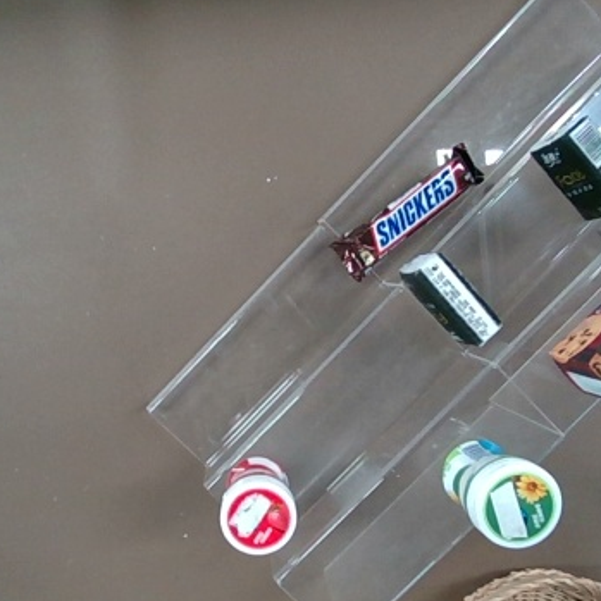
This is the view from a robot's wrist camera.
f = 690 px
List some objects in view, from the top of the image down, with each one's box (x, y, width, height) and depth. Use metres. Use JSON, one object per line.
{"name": "chocolate candy bar", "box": [332, 145, 152, 136], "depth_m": 0.525}
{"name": "white green-lidded bottle", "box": [443, 439, 120, 110], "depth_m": 0.378}
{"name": "white red-lidded bottle", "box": [220, 456, 78, 100], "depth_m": 0.433}

